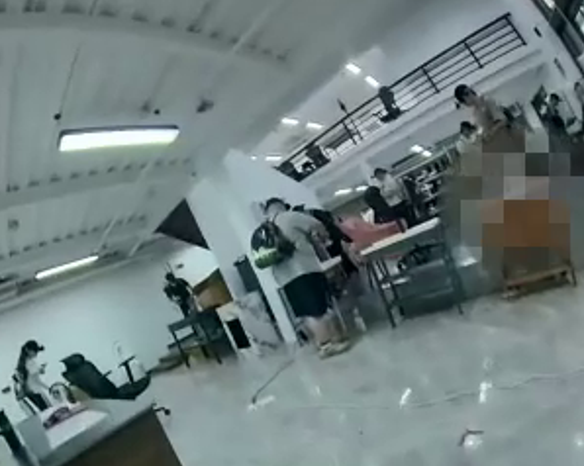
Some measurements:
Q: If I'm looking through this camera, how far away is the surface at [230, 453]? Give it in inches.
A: roughly 58.5in
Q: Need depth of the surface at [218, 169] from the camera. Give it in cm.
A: roughly 403.2cm
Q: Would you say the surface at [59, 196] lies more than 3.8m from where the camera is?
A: no
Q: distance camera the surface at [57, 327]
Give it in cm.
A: roughly 323.3cm
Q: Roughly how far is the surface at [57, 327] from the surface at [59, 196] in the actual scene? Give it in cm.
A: roughly 217.0cm
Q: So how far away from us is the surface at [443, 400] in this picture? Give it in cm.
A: roughly 143.8cm
